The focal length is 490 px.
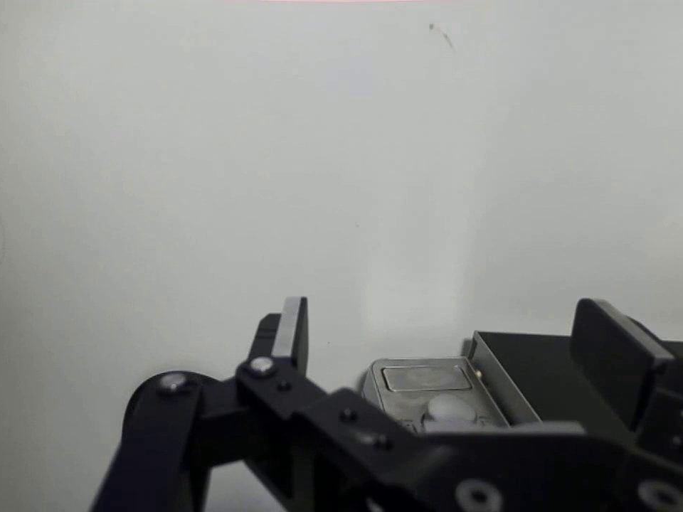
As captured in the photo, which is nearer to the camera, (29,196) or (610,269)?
(29,196)

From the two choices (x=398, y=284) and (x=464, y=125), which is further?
(x=398, y=284)

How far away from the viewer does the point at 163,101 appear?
29.1 centimetres

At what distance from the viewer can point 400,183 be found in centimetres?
32.9

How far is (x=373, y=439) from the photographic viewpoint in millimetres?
85

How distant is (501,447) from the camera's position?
0.084 metres

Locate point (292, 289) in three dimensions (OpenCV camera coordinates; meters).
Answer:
(-0.035, 0.024, 0.348)

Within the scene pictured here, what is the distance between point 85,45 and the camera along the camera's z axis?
275mm

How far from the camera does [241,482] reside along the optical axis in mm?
408

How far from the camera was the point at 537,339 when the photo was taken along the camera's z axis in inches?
15.15

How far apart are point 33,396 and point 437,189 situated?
325mm

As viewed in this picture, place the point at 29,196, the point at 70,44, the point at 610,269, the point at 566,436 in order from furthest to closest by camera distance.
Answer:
the point at 610,269, the point at 29,196, the point at 70,44, the point at 566,436

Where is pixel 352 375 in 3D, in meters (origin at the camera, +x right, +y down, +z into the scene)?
(0.009, 0.094, 0.383)

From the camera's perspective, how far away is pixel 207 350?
1.174ft

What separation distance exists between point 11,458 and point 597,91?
498mm

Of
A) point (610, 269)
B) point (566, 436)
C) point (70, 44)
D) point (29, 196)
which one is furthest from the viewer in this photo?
point (610, 269)

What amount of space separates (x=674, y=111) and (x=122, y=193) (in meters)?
0.374

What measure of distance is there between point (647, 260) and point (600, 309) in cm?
28.5

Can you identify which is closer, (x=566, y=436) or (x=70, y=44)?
(x=566, y=436)

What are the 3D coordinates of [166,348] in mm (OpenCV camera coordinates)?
(-126, 67, 353)

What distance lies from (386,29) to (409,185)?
0.321ft

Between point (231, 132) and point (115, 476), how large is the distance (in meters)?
0.252

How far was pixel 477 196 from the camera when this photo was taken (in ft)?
1.116
